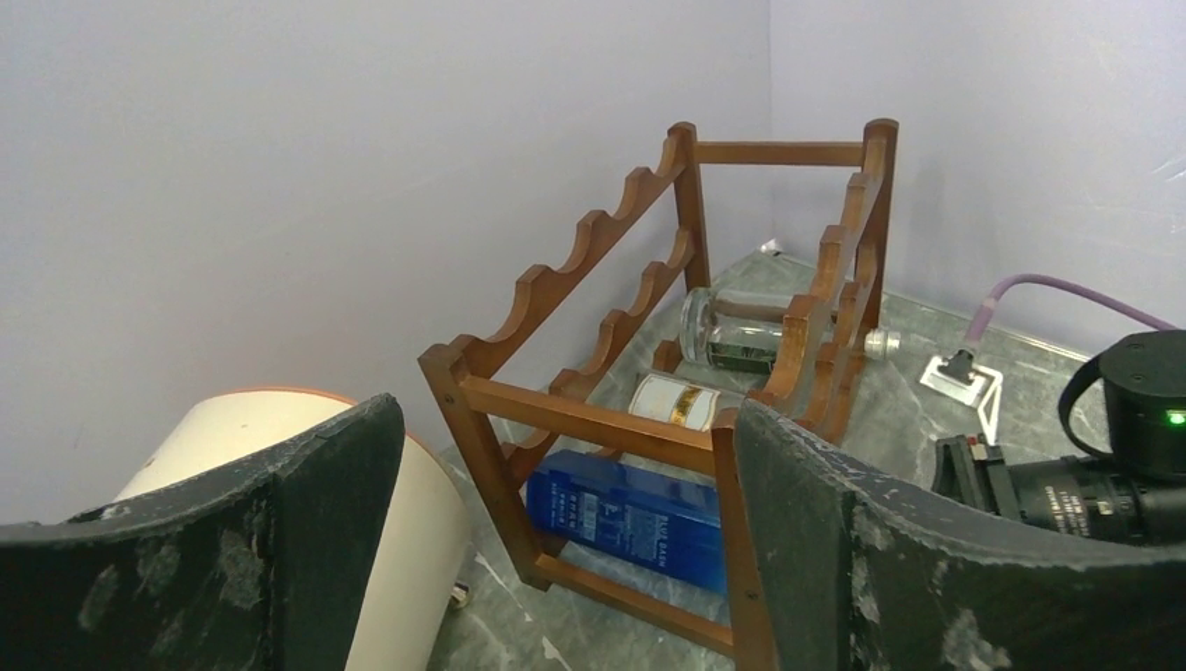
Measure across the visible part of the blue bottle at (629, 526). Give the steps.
Actual span ≈ 7.4 cm
Opposite edges: (619, 558), (648, 471)
Span in pixels = √((648 − 619)² + (558 − 471)²) = 92 px
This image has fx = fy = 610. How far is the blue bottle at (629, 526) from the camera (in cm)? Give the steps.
Depth = focal length × actual span ÷ span in pixels = 610 × 7.4 ÷ 92 = 49.1 cm
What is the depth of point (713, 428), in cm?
29.9
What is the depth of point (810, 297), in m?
0.378
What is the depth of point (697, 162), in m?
0.676
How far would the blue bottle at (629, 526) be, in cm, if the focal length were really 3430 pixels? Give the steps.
Depth = focal length × actual span ÷ span in pixels = 3430 × 7.4 ÷ 92 = 275.9 cm
